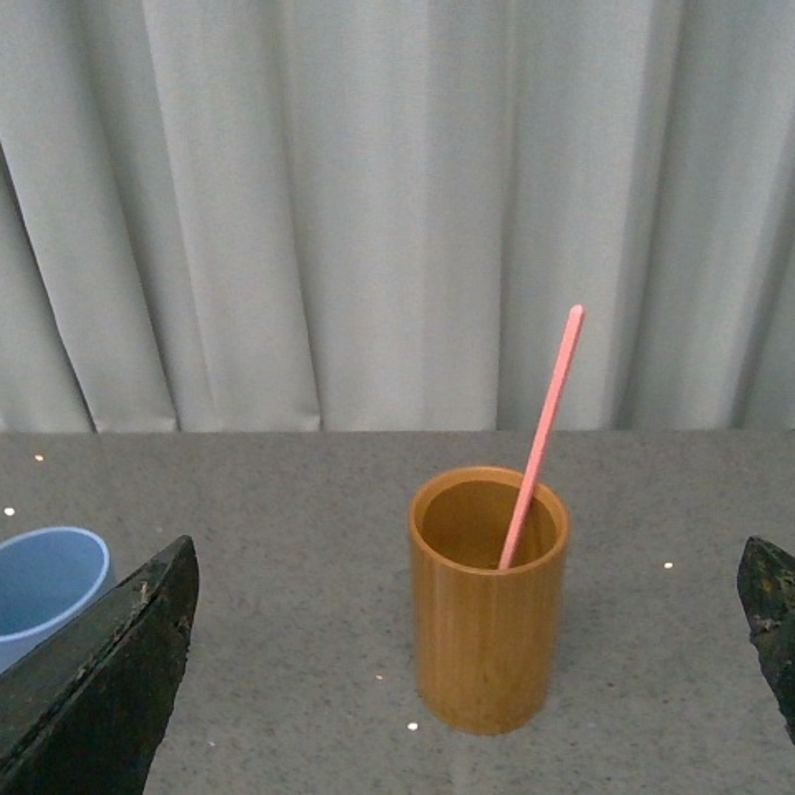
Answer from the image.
Is the blue cup right of the gripper or left of it? Tell me briefly.

From what I can see, left.

How far does the blue cup lie from the point of view of this shot? Answer in a sentence.

The camera is 13.9 inches from the blue cup.

Relative to the claw's center line in the wrist camera, how far up or down is the blue cup? Tell me briefly.

7.5 inches down in the tool frame.

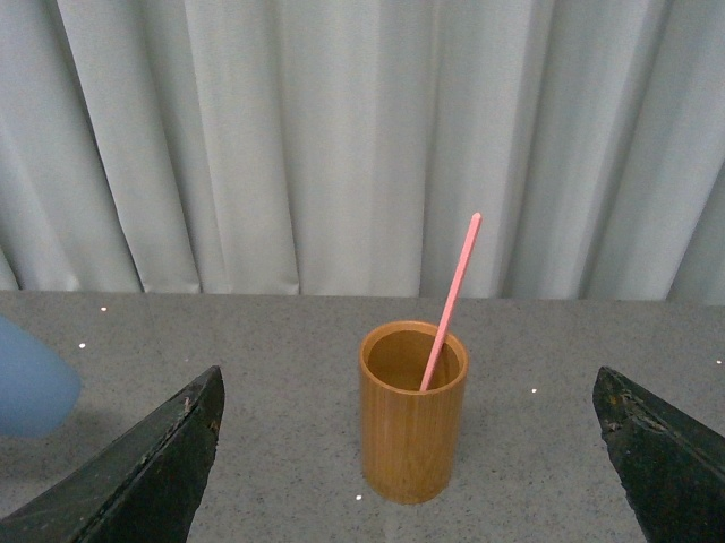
Is the blue cup right of the gripper or left of it? Tell me briefly.

From what I can see, left.

How far does the blue cup lie from the point of view of this shot? Answer in a sentence.

The camera is 12.2 inches from the blue cup.

Relative to the claw's center line in the wrist camera, how far up or down is the blue cup? Tell me briefly.

5.9 inches down in the tool frame.

